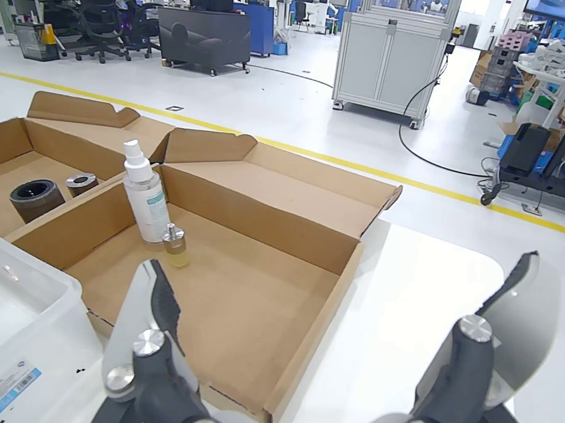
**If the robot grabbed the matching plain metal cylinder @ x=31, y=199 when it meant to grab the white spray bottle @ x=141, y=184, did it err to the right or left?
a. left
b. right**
a.

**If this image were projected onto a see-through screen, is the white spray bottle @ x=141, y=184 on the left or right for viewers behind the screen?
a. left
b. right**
b.

